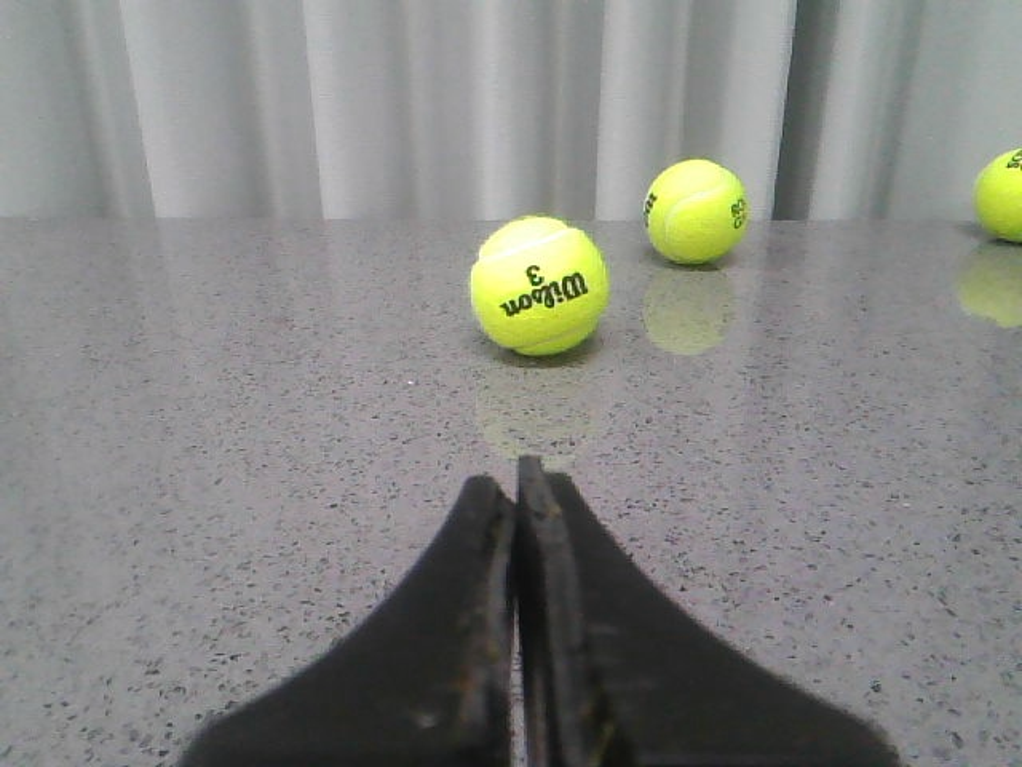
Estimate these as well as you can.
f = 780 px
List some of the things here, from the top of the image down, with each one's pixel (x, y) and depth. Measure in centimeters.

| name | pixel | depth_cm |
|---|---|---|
| yellow tennis ball | [695, 211] | 49.3 |
| yellow tennis ball | [538, 286] | 35.6 |

